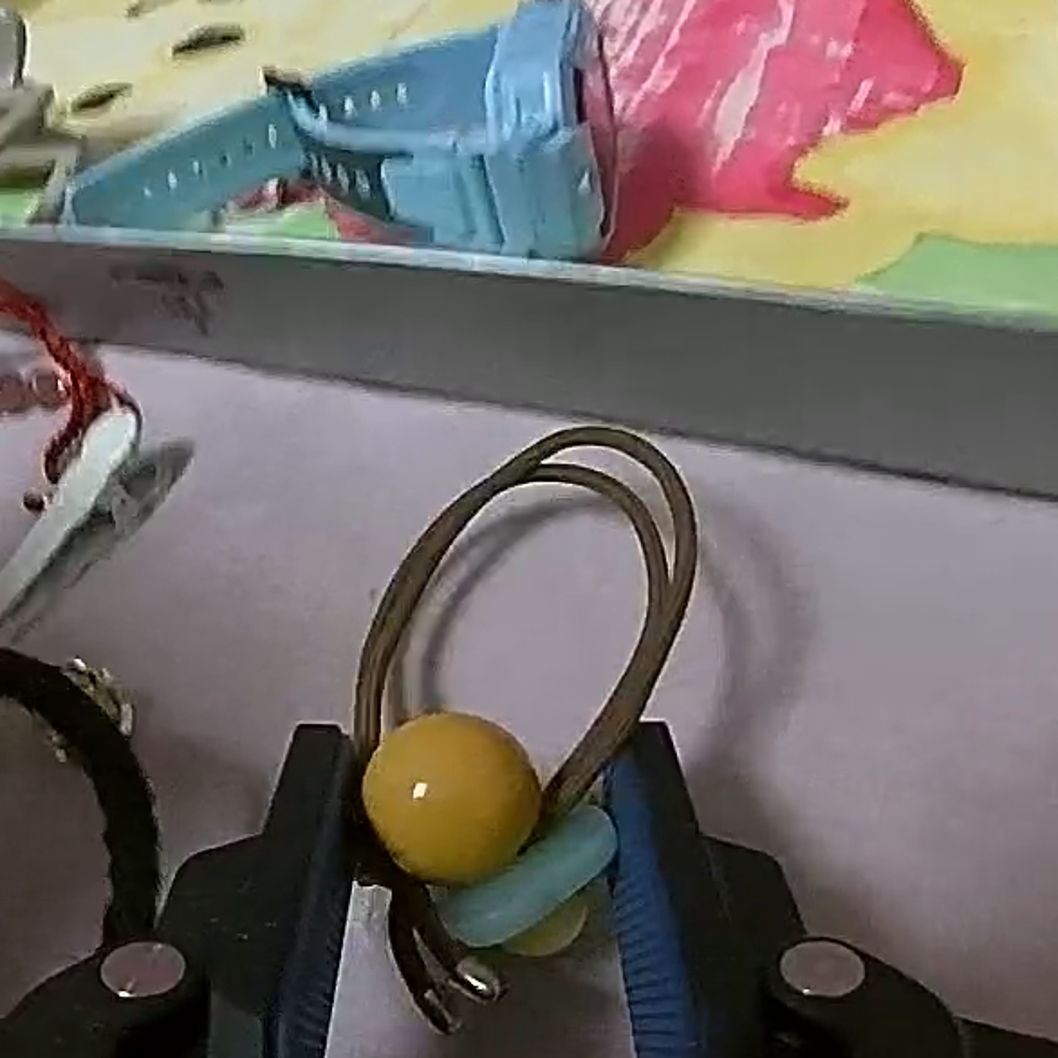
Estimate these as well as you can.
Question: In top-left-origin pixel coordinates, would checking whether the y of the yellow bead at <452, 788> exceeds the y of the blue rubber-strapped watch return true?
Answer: yes

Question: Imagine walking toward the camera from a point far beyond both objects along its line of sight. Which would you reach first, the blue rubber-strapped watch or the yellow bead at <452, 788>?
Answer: the blue rubber-strapped watch

